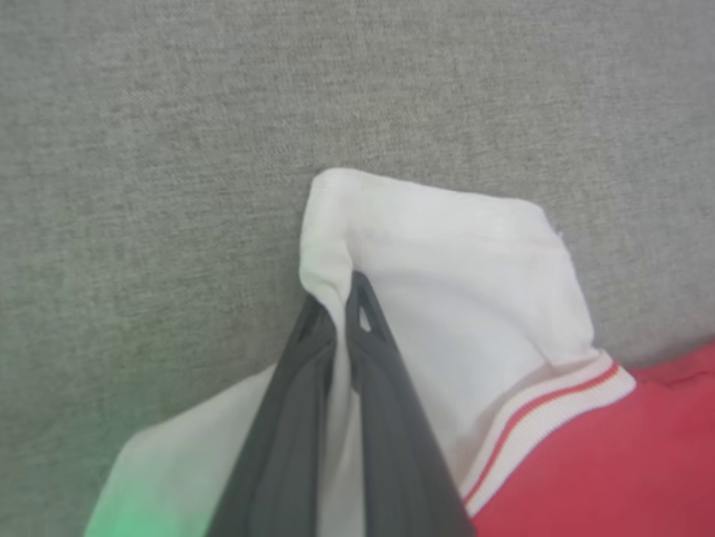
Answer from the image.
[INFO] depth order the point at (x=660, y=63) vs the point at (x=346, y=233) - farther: point at (x=660, y=63)
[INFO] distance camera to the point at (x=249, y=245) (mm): 104
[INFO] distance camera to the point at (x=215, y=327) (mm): 103
